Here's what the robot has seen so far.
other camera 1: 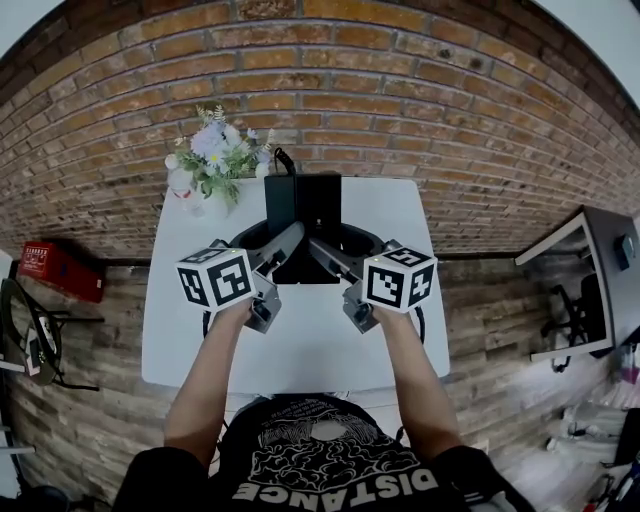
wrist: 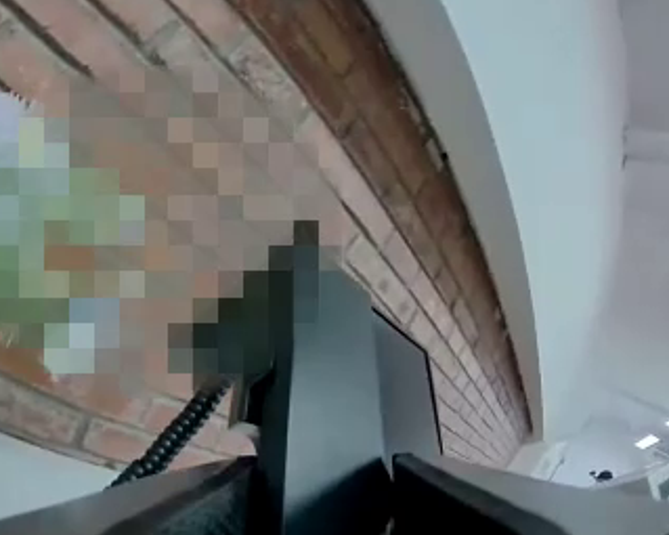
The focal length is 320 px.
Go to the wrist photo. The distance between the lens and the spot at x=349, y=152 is 458mm.
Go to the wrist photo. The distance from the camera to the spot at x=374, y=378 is 115mm.
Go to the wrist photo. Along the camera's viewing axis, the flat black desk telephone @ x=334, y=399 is 101mm out.
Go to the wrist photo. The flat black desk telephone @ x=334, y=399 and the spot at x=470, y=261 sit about 733mm from each other.
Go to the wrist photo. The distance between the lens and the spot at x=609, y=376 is 2090mm.
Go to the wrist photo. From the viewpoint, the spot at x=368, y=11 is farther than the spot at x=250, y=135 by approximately 56mm.
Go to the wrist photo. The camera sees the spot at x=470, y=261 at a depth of 750mm.
